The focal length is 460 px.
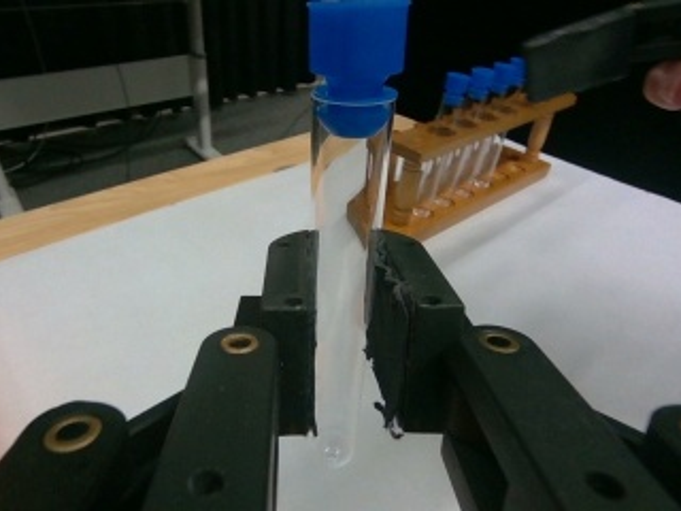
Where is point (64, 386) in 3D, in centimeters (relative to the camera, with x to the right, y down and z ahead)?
(-15.0, 7.2, 23.7)

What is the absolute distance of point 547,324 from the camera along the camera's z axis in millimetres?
323

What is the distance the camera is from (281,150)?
0.56 metres

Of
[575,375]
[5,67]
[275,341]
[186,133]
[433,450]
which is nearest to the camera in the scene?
[275,341]

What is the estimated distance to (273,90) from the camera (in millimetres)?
2545

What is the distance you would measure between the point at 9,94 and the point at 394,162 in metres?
1.50

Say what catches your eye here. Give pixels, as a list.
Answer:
- clear test tube (339, 265)

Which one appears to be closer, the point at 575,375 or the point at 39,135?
the point at 575,375

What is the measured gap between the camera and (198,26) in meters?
1.58

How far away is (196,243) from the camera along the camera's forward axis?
35.4cm

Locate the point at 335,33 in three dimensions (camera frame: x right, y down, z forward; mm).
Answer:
(-1, -28, 58)

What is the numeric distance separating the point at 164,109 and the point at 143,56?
1.068ft

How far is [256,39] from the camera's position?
2308 mm

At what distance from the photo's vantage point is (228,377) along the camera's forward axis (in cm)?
6.3

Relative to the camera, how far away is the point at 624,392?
0.28 meters

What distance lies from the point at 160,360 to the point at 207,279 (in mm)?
77

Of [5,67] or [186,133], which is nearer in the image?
[5,67]

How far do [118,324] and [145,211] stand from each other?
0.17m
